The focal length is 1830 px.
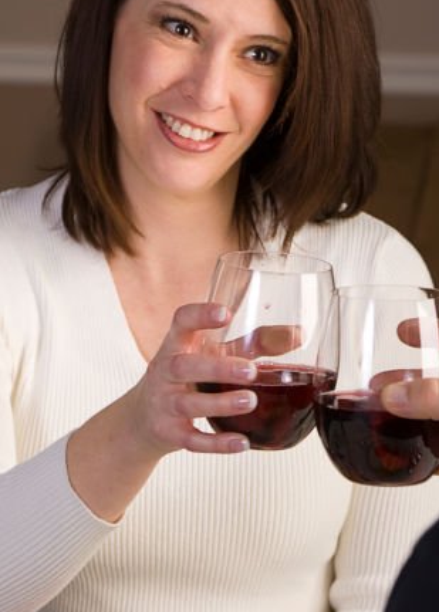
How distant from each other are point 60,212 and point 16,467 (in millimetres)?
476

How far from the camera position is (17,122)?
479 cm

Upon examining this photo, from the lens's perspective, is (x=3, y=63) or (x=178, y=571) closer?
(x=178, y=571)

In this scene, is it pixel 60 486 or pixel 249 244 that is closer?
pixel 60 486

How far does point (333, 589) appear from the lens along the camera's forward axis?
2.00m

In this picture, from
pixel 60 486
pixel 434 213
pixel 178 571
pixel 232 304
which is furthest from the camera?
pixel 434 213

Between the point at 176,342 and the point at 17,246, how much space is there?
0.72m

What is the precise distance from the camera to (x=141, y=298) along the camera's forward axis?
202 centimetres

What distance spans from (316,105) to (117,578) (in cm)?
55

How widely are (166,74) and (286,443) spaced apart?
0.67 meters

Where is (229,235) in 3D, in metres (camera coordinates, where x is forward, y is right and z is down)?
(2.07, 0.01, -0.08)

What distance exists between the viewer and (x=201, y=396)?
4.25 feet

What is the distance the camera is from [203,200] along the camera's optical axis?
2.04 m

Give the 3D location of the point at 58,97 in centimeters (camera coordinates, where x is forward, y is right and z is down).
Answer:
(207, -18, -23)

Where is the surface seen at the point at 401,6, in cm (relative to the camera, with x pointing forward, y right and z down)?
(462, 45, -74)

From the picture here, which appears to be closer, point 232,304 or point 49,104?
point 232,304

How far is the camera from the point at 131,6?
6.34 ft

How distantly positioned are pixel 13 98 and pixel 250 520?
3007 mm

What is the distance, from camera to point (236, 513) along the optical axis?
76.0 inches

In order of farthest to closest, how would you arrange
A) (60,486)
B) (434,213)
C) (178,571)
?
(434,213), (178,571), (60,486)

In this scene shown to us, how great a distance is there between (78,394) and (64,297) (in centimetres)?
11

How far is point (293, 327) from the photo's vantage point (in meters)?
1.22

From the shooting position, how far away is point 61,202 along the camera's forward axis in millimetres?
2057
